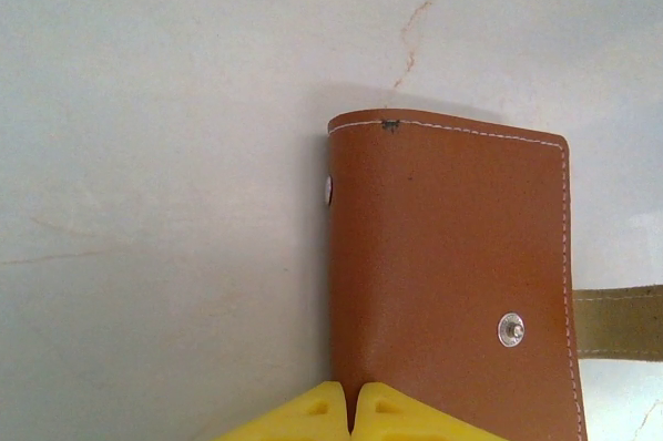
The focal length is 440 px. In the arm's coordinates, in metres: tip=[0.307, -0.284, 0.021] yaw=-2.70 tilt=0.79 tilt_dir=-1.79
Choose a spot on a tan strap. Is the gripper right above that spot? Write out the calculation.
Tan strap: pixel (639, 324)
Where the gripper would land: (338, 403)
Gap right in the picture ≈ 0.073 m
Gap up in the picture ≈ 0.016 m
Picture right, in the arm's axes = (cos(yaw), sin(yaw)) = (cos(-2.70), sin(-2.70)) = (-0.904, -0.427)
Picture up, in the arm's axes = (-sin(yaw), cos(yaw)) = (0.427, -0.904)
Move = gap right × picture right + gap up × picture up = 0.073 × (-0.904, -0.427) + 0.016 × (0.427, -0.904) = (-0.059, -0.046) m
New position = tip + move = (0.307, -0.284) + (-0.059, -0.046) = (0.248, -0.330) m
Length of the move = √((-0.059)² + (-0.046)²) = 0.075 m
Lined up (within 0.02 m)? 0.075 ≥ 0.02, so no
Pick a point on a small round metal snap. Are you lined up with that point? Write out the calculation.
Small round metal snap: pixel (511, 330)
Where the gripper would land: (338, 403)
Gap right in the picture ≈ 0.043 m
Gap up in the picture ≈ 0.015 m
Picture right, in the arm's axes = (cos(yaw), sin(yaw)) = (cos(-2.70), sin(-2.70)) = (-0.904, -0.427)
Picture up, in the arm's axes = (-sin(yaw), cos(yaw)) = (0.427, -0.904)
Move = gap right × picture right + gap up × picture up = 0.043 × (-0.904, -0.427) + 0.015 × (0.427, -0.904) = (-0.032, -0.032) m
New position = tip + move = (0.307, -0.284) + (-0.032, -0.032) = (0.275, -0.316) m
Length of the move = √((-0.032)² + (-0.032)²) = 0.045 m
Lined up (within 0.02 m)? 0.045 ≥ 0.02, so no
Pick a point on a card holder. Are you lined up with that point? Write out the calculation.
Card holder: pixel (456, 315)
Where the gripper would land: (338, 403)
Gap right in the picture ≈ 0.024 m
Gap up in the picture ≈ 0.020 m
Picture right, in the arm's axes = (cos(yaw), sin(yaw)) = (cos(-2.70), sin(-2.70)) = (-0.904, -0.427)
Picture up, in the arm's axes = (-sin(yaw), cos(yaw)) = (0.427, -0.904)
Move = gap right × picture right + gap up × picture up = 0.024 × (-0.904, -0.427) + 0.020 × (0.427, -0.904) = (-0.013, -0.028) m
New position = tip + move = (0.307, -0.284) + (-0.013, -0.028) = (0.294, -0.312) m
Length of the move = √((-0.013)² + (-0.028)²) = 0.031 m
Lined up (within 0.02 m)? 0.031 ≥ 0.02, so no
